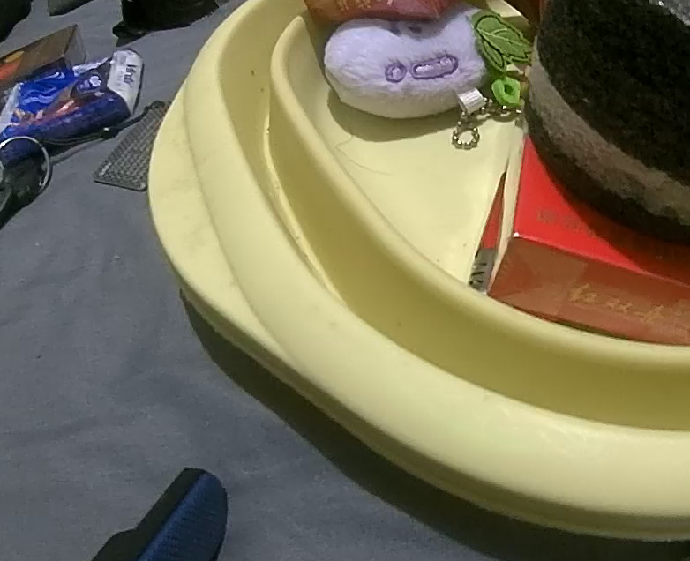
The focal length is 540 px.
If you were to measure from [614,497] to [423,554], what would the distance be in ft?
0.153

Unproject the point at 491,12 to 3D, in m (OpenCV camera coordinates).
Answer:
(0.047, -0.095, 0.170)

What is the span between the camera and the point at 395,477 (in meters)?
0.106

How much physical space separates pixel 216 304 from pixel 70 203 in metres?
0.124

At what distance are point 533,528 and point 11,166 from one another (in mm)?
232

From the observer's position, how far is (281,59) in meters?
0.161

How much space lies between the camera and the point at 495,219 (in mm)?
130

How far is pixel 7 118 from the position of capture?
0.216 m

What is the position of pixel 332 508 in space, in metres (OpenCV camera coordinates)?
(-0.004, 0.046, 0.104)

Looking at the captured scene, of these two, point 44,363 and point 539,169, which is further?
point 44,363

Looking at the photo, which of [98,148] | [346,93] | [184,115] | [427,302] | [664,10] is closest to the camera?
[664,10]

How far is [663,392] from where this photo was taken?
79 mm

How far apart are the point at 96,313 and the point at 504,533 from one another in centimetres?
12.3

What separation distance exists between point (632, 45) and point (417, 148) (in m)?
0.097

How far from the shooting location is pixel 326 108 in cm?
17.9

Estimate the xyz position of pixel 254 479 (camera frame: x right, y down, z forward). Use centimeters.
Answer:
(-2.1, 4.2, 11.1)

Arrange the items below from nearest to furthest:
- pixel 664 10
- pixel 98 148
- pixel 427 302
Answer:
pixel 664 10, pixel 427 302, pixel 98 148

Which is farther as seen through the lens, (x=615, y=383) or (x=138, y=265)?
(x=138, y=265)

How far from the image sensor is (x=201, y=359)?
0.132 m

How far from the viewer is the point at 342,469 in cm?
10.9

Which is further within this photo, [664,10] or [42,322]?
[42,322]

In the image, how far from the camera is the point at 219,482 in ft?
0.349

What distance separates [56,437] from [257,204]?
0.083 meters
